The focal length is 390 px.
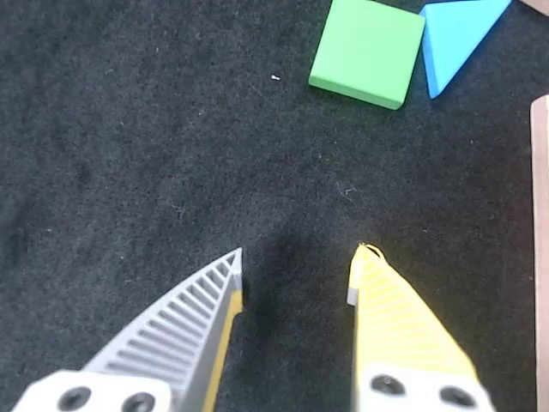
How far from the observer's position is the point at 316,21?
160 millimetres

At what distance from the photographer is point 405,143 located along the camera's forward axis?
15.4cm

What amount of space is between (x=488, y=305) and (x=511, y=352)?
0.019m

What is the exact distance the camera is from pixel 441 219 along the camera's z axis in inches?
5.92

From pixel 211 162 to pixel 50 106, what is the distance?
6.8cm

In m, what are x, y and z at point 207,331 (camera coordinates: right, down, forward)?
(-0.016, 0.030, 0.092)

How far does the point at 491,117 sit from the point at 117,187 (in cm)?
15.0

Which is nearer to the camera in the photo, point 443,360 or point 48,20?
point 443,360

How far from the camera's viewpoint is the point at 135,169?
15.1 centimetres

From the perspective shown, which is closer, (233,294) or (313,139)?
(233,294)

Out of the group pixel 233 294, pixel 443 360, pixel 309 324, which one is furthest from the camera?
pixel 309 324

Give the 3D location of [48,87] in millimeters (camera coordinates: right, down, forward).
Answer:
(-90, -47, 155)

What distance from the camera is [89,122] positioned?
15.3 centimetres

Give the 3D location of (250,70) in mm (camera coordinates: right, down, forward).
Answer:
(-10, -55, 157)

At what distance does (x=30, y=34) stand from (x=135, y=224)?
3.54 inches

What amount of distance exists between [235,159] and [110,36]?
0.072 metres

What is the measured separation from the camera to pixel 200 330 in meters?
0.093

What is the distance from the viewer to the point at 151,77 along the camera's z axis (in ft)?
0.512

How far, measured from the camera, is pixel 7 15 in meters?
0.158

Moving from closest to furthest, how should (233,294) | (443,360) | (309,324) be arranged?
(443,360), (233,294), (309,324)

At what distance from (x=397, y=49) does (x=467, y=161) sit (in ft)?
0.170

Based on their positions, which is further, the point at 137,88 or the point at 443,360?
the point at 137,88

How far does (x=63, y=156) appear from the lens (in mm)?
151
